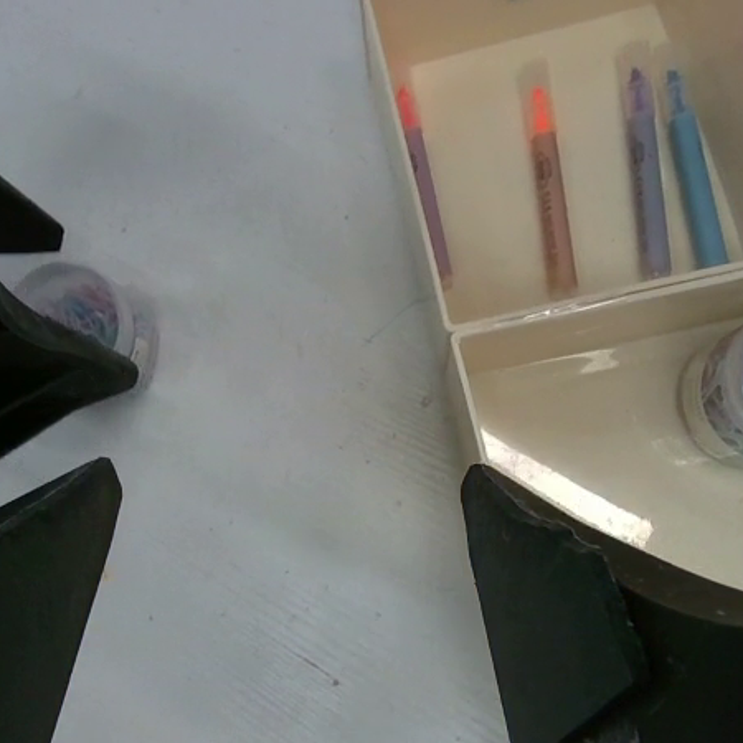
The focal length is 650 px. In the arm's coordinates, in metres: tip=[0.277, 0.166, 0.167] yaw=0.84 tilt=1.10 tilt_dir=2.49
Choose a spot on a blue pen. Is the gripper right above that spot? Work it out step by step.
Blue pen: at (699, 198)
Going straight down, the gripper lands at: (352, 511)
Error right in the image: about 0.157 m
Error up in the image: about 0.137 m
Image right, in the arm's axes = (cos(yaw), sin(yaw)) = (cos(0.84), sin(0.84)) = (0.667, 0.745)
Image up, in the arm's axes = (-sin(yaw), cos(yaw)) = (-0.745, 0.667)
Move = error right * image right + error up * image up = 0.157 * (0.667, 0.745) + 0.137 * (-0.745, 0.667) = (0.003, 0.208) m
New position = tip + move = (0.277, 0.166) + (0.003, 0.208) = (0.280, 0.374) m
Length of the move = sqrt(0.003^2 + 0.208^2) = 0.208 m
Lined up (within 0.02 m)? 0.208 >= 0.02, so no
